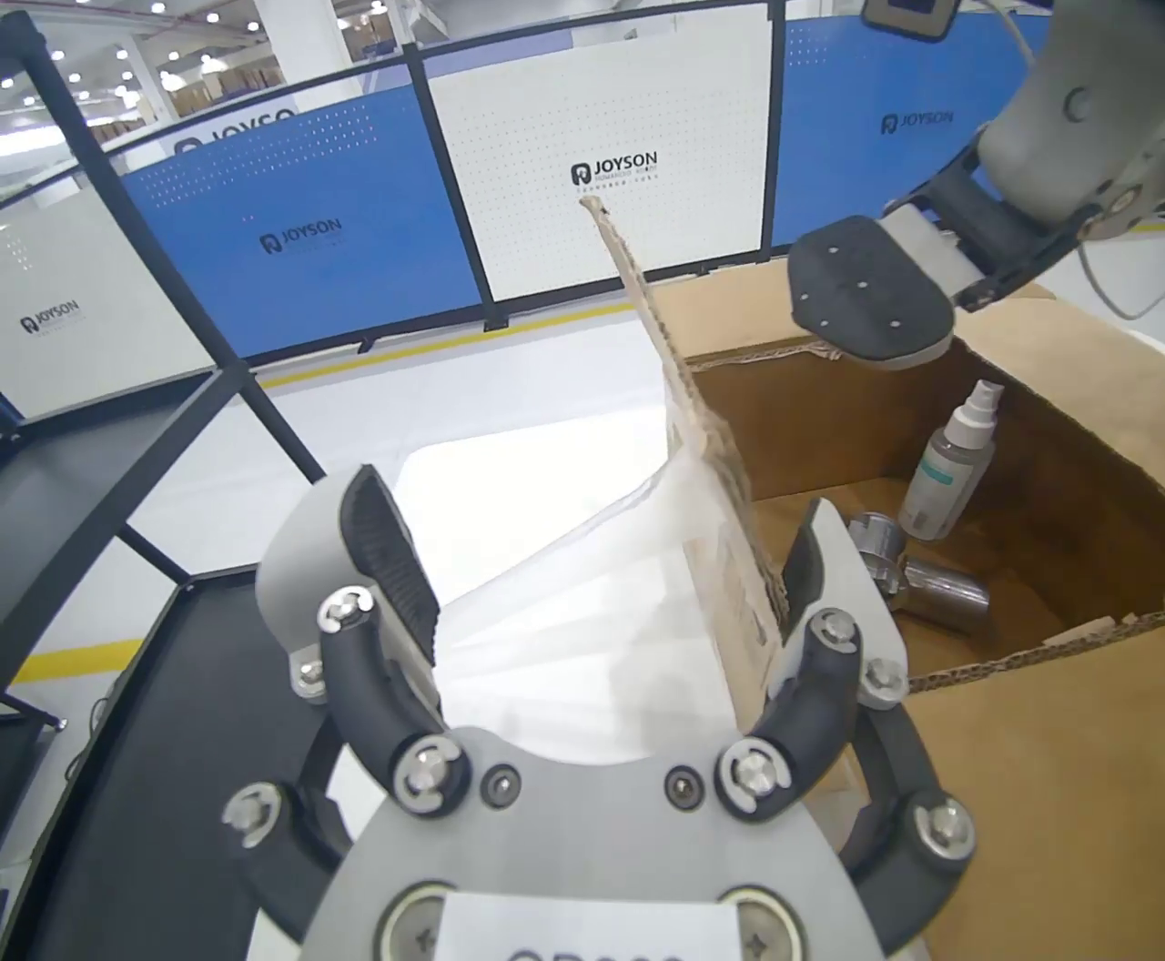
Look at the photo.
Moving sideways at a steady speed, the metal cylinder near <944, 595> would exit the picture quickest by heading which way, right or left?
right
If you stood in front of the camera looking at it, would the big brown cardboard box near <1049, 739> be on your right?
no
